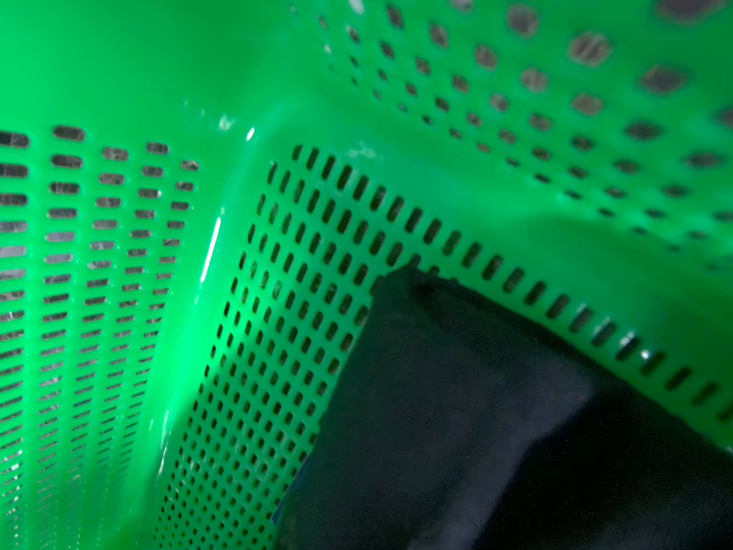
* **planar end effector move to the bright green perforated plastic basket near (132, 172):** Left by 5.3 cm / up by 7.2 cm.
